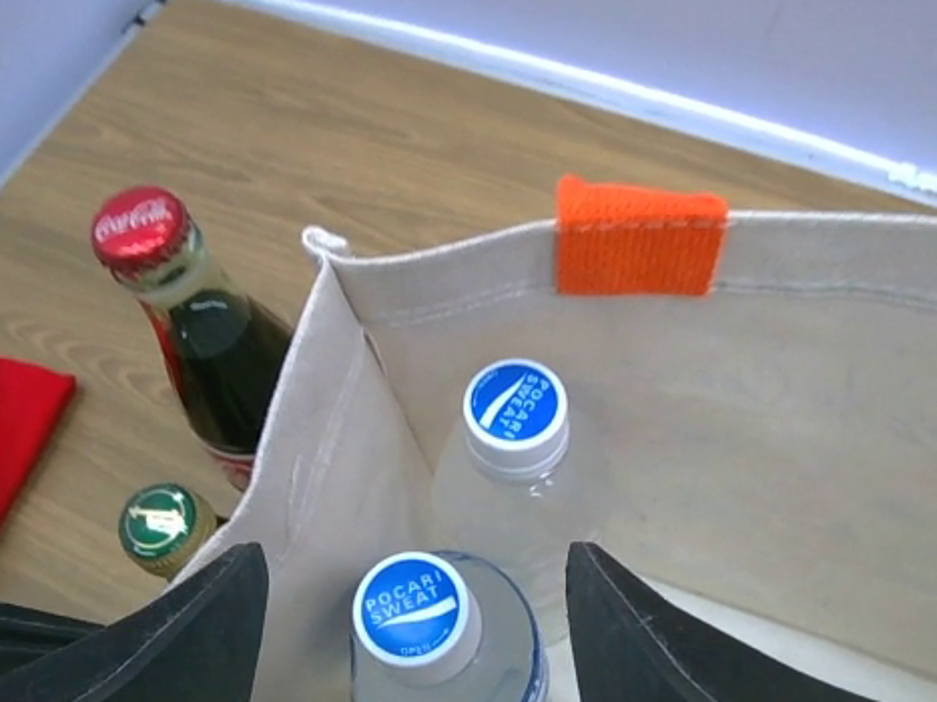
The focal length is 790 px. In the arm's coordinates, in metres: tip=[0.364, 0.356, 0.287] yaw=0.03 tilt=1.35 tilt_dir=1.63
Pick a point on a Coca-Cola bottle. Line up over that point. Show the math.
Coca-Cola bottle: pixel (223, 343)
Going straight down, the gripper lands at: (444, 630)
Offset right in the picture ≈ -0.073 m
Offset up in the picture ≈ 0.101 m
Picture right, in the arm's axes = (cos(yaw), sin(yaw)) = (cos(0.03), sin(0.03)) = (1.000, 0.030)
Picture up, in the arm's axes = (-sin(yaw), cos(yaw)) = (-0.030, 1.000)
Move = offset right × picture right + offset up × picture up = -0.073 × (1.000, 0.030) + 0.101 × (-0.030, 1.000) = (-0.076, 0.099) m
New position = tip + move = (0.364, 0.356) + (-0.076, 0.099) = (0.288, 0.455) m
Distance to move = √((-0.076)² + 0.099²) = 0.125 m
Lined up to begin with (within 0.02 m)? 0.125 ≥ 0.02, so no
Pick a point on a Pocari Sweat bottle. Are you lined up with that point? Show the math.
Pocari Sweat bottle: pixel (450, 676)
Going straight down, the gripper lands at: (444, 630)
Offset right in the picture ≈ 0.000 m
Offset up in the picture ≈ -0.007 m
Picture right, in the arm's axes = (cos(yaw), sin(yaw)) = (cos(0.03), sin(0.03)) = (1.000, 0.030)
Picture up, in the arm's axes = (-sin(yaw), cos(yaw)) = (-0.030, 1.000)
Move = offset right × picture right + offset up × picture up = 0.000 × (1.000, 0.030) + (-0.007) × (-0.030, 1.000) = (0.000, -0.007) m
New position = tip + move = (0.364, 0.356) + (0.000, -0.007) = (0.364, 0.349) m
Distance to move = √(0.000² + (-0.007)²) = 0.007 m
Lined up (within 0.02 m)? 0.007 < 0.02, so yes
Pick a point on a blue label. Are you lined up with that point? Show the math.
Blue label: pixel (512, 400)
Going straight down, the gripper lands at: (444, 630)
Offset right in the picture ≈ 0.020 m
Offset up in the picture ≈ 0.067 m
Picture right, in the arm's axes = (cos(yaw), sin(yaw)) = (cos(0.03), sin(0.03)) = (1.000, 0.030)
Picture up, in the arm's axes = (-sin(yaw), cos(yaw)) = (-0.030, 1.000)
Move = offset right × picture right + offset up × picture up = 0.020 × (1.000, 0.030) + 0.067 × (-0.030, 1.000) = (0.018, 0.068) m
New position = tip + move = (0.364, 0.356) + (0.018, 0.068) = (0.382, 0.424) m
Distance to move = √(0.018² + 0.068²) = 0.070 m
Lined up (within 0.02 m)? 0.070 ≥ 0.02, so no
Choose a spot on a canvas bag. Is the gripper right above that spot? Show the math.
Canvas bag: pixel (837, 436)
Going straight down, the gripper lands at: (444, 630)
Offset right in the picture ≈ 0.126 m
Offset up in the picture ≈ 0.075 m
Picture right, in the arm's axes = (cos(yaw), sin(yaw)) = (cos(0.03), sin(0.03)) = (1.000, 0.030)
Picture up, in the arm's axes = (-sin(yaw), cos(yaw)) = (-0.030, 1.000)
Move = offset right × picture right + offset up × picture up = 0.126 × (1.000, 0.030) + 0.075 × (-0.030, 1.000) = (0.124, 0.079) m
New position = tip + move = (0.364, 0.356) + (0.124, 0.079) = (0.488, 0.435) m
Distance to move = √(0.124² + 0.079²) = 0.147 m
Lined up (within 0.02 m)? 0.147 ≥ 0.02, so no
